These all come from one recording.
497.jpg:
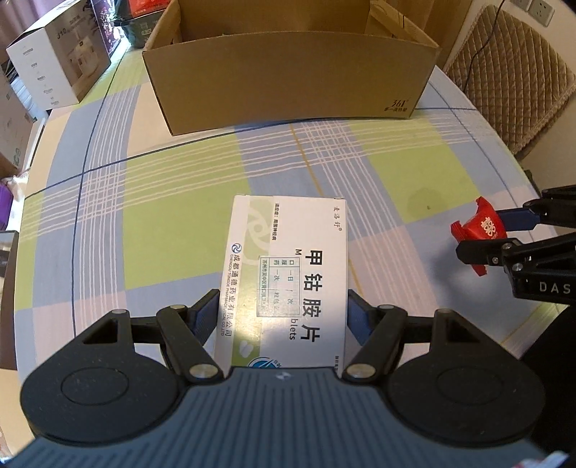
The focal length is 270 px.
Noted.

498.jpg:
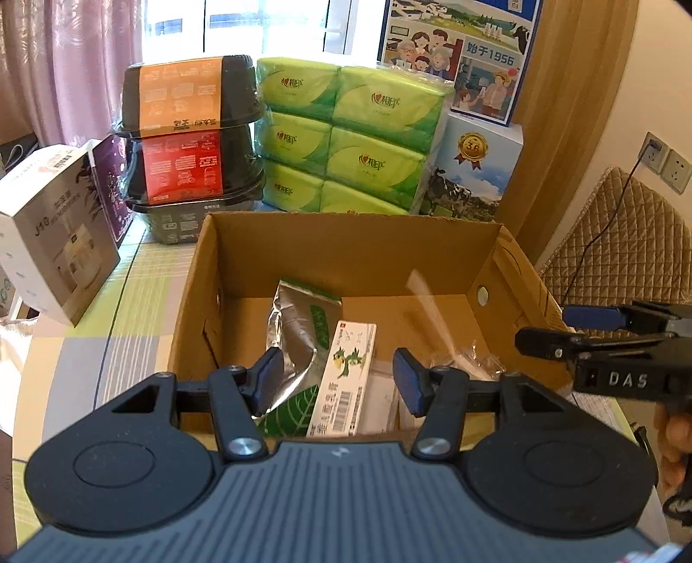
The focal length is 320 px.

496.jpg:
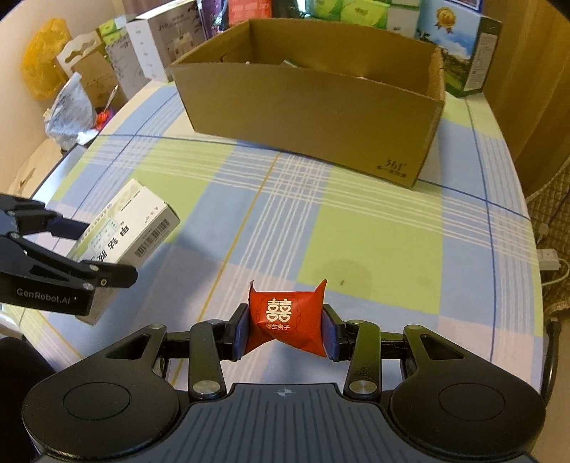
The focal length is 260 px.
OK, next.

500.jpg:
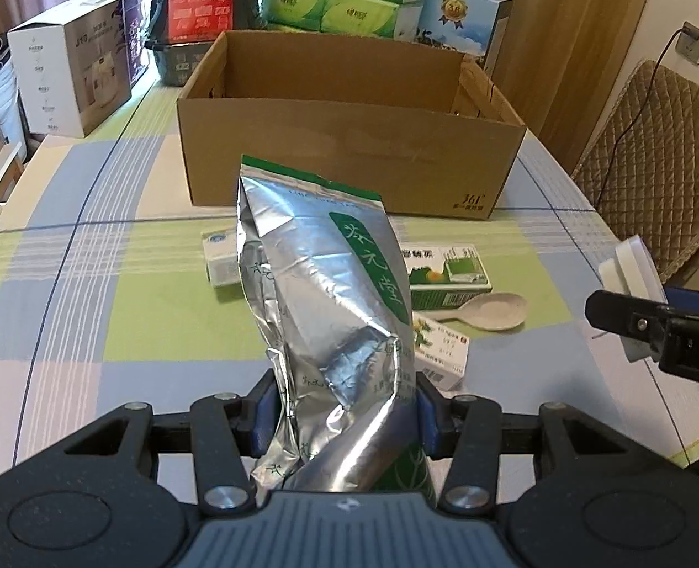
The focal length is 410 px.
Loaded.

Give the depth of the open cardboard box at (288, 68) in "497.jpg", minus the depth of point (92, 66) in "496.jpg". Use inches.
-19.6 inches.
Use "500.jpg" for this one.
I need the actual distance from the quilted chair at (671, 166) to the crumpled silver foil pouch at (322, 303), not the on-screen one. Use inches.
37.7 inches.
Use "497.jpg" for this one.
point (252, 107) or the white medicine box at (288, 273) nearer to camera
The white medicine box at (288, 273).
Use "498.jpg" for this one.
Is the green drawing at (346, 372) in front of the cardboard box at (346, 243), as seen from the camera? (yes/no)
Yes.
